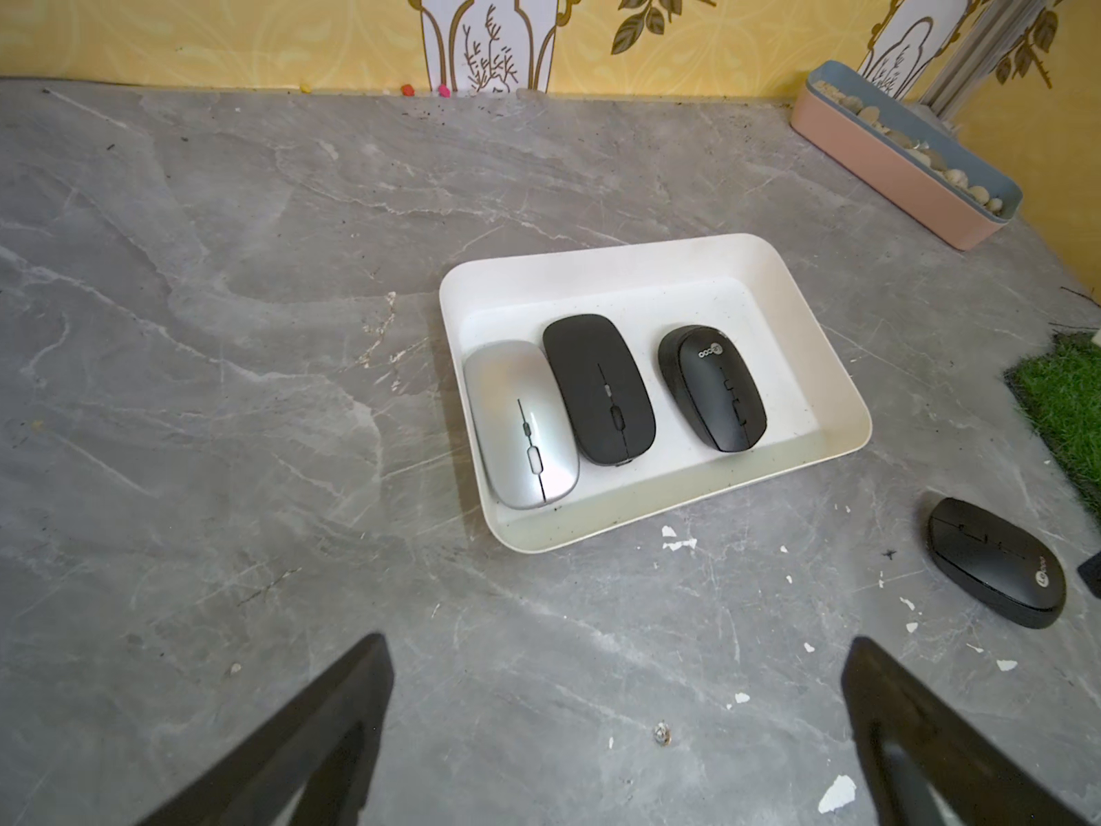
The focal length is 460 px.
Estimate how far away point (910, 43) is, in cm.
61.8
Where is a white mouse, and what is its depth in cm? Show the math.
Position in the image: (517, 405)
Edges: (503, 341), (541, 505)
Size in pixels = √((541 - 503)² + (505 - 341)²) = 168 px
Actual size ≈ 10.8 cm
Depth = focal length · actual size / size in pixels = 460 · 10.8 / 168 = 29.6 cm
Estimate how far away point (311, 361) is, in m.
0.297
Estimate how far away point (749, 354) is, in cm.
37.9
